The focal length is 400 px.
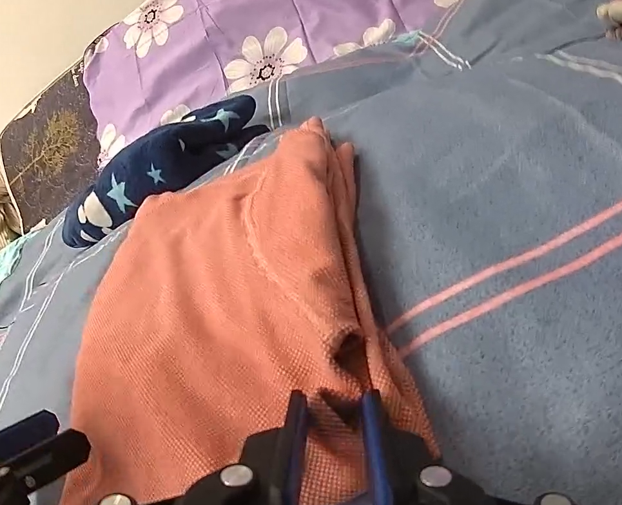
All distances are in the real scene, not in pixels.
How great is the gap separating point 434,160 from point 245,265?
123mm

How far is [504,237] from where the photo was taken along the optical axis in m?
0.158

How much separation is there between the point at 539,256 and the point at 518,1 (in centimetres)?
61.3

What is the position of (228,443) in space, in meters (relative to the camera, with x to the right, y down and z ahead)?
(-0.033, 0.074, 0.139)

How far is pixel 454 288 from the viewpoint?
156mm

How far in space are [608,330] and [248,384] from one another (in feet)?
0.467

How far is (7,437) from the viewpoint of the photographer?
0.158m

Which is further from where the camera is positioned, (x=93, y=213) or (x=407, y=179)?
(x=93, y=213)

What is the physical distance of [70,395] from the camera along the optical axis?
0.234 m

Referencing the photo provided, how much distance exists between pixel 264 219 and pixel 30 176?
147.0cm

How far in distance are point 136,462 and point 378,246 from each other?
0.504ft

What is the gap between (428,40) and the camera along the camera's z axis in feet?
2.146

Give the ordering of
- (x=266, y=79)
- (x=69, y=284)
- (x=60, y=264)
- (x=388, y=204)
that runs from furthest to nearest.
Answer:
(x=266, y=79), (x=60, y=264), (x=69, y=284), (x=388, y=204)

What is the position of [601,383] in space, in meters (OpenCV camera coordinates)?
(0.096, 0.041, 0.100)

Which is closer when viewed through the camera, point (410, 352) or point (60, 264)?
point (410, 352)

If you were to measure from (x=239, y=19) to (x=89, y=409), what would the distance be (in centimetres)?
108.8

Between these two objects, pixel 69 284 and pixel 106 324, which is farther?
pixel 69 284

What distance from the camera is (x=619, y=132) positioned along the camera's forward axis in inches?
6.14

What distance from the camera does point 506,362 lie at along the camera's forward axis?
125mm

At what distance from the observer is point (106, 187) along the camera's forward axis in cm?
51.6

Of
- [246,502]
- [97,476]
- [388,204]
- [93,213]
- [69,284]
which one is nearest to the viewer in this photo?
[246,502]

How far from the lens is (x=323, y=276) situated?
0.161 metres

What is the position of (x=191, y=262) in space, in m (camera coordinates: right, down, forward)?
(-0.073, 0.005, 0.234)
